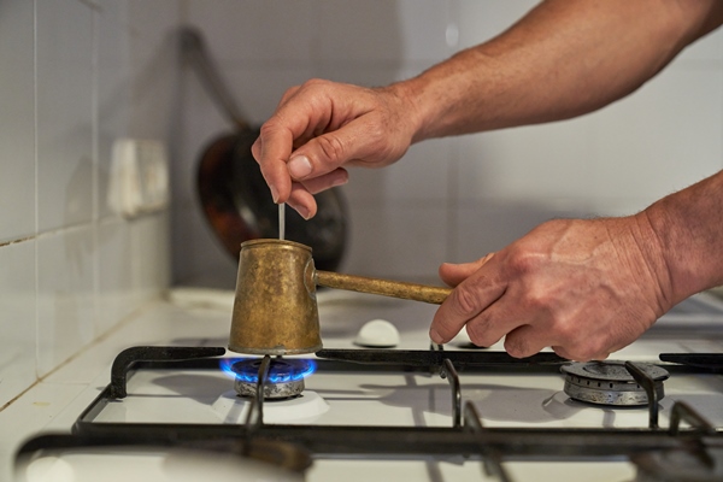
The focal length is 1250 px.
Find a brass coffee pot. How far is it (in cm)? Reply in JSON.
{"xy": [294, 297], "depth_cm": 98.4}
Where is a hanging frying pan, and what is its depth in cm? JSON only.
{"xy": [248, 187], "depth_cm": 145.1}
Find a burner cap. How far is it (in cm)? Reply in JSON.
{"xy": [610, 382], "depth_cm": 99.9}
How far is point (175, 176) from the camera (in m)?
1.603
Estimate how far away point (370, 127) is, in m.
1.110
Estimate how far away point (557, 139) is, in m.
1.607
